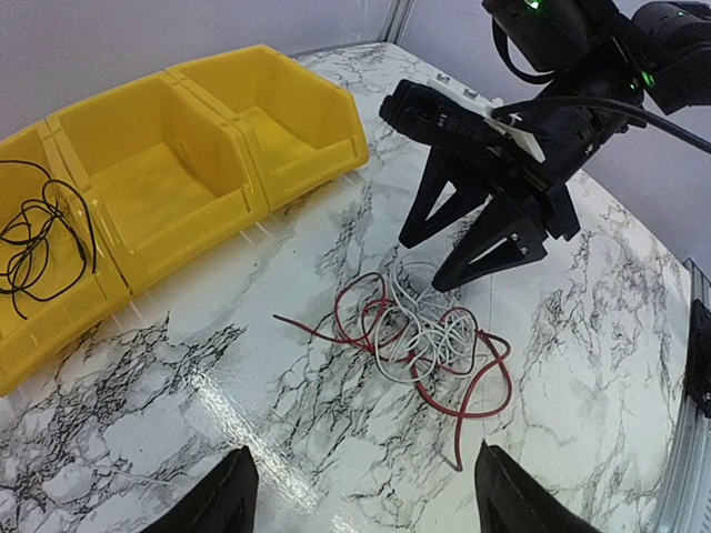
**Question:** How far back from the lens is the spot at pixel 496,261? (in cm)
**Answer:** Approximately 23.8 cm.

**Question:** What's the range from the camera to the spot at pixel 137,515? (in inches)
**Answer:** Looks like 6.4 in.

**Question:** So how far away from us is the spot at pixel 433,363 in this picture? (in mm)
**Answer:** About 272 mm from the camera.

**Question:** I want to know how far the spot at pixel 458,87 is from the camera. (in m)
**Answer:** It's roughly 0.580 m from the lens.

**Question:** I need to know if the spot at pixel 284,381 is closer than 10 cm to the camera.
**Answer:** nope

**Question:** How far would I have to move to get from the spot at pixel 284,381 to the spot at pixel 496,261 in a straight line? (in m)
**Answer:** Looks like 0.161 m.

